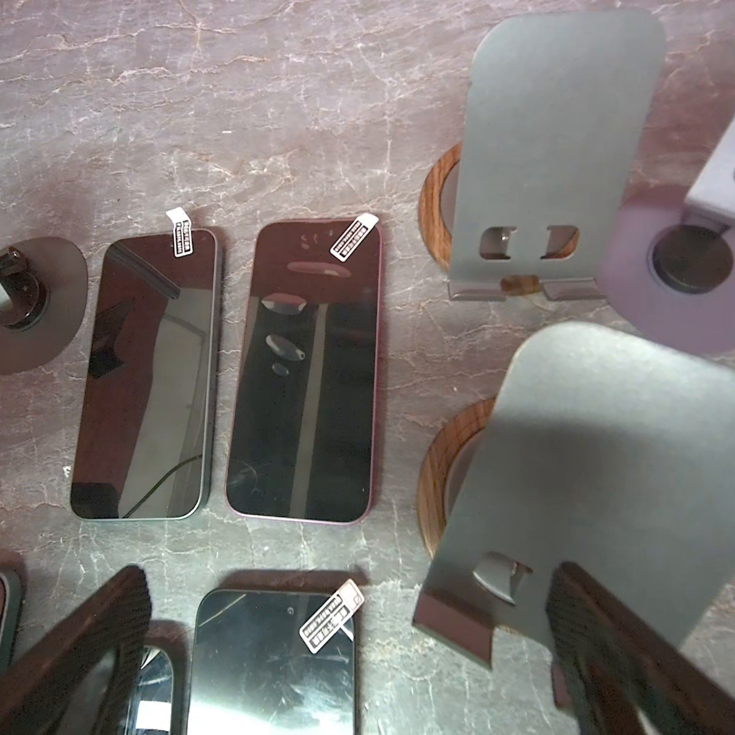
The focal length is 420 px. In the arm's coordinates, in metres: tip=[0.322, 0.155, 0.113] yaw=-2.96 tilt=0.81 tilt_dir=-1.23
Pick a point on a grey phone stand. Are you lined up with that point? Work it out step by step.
Grey phone stand: at (622, 474)
Where the gripper would land if lowered vertically: (376, 550)
Gap right in the picture ≈ 0.074 m
Gap up in the picture ≈ 0.024 m
Picture right, in the arm's axes = (cos(yaw), sin(yaw)) = (cos(-2.96), sin(-2.96)) = (-0.984, -0.181)
Picture up, in the arm's axes = (-sin(yaw), cos(yaw)) = (0.181, -0.984)
Move = gap right · picture right + gap up · picture up = 0.074 · (-0.984, -0.181) + 0.024 · (0.181, -0.984) = (-0.068, -0.037) m
New position = tip + move = (0.322, 0.155) + (-0.068, -0.037) = (0.254, 0.118) m
Distance to move = √((-0.068)² + (-0.037)²) = 0.077 m
Lined up (within 0.02 m)? 0.077 ≥ 0.02, so no
